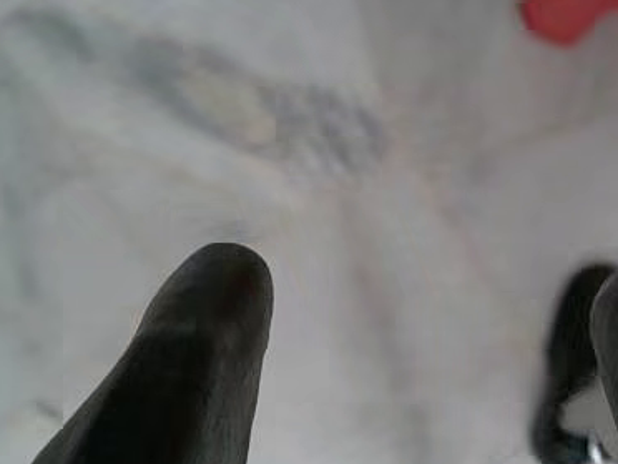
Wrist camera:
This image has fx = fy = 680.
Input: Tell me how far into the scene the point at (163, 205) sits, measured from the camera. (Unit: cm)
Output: About 66.2 cm from the camera.
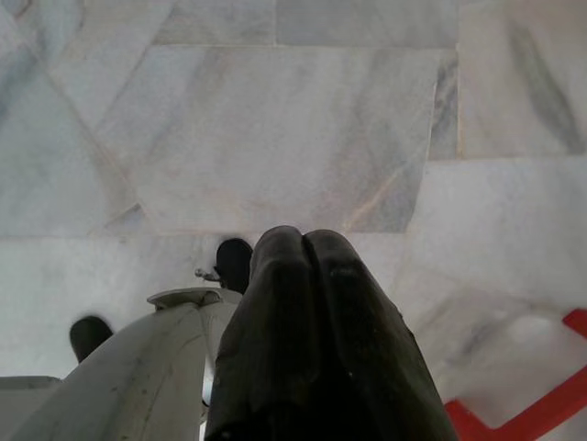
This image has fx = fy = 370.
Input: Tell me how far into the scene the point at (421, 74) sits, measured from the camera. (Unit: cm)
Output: About 64.0 cm from the camera.
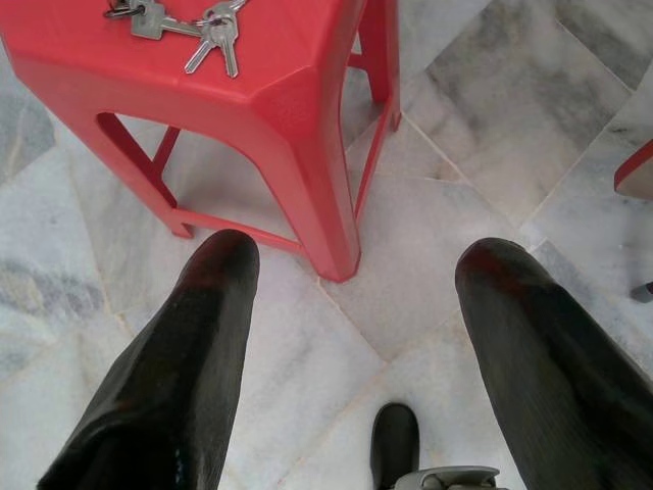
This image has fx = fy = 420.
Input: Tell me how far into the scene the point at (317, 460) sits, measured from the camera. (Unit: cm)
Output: About 61.1 cm from the camera.
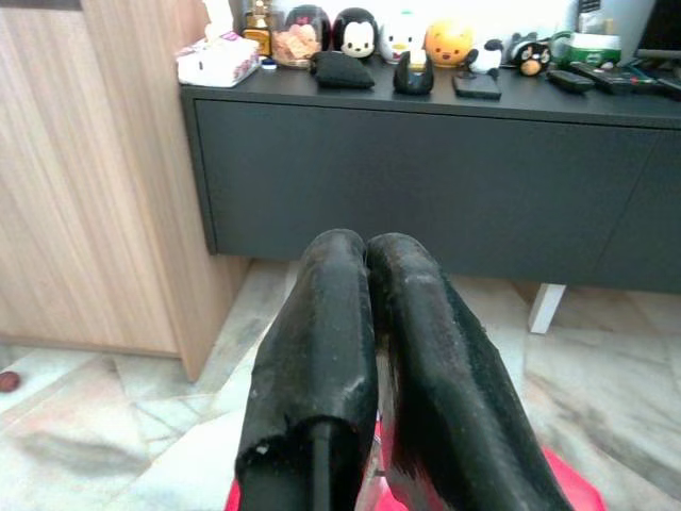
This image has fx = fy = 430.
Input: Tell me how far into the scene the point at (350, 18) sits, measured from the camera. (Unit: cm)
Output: About 91.0 cm from the camera.
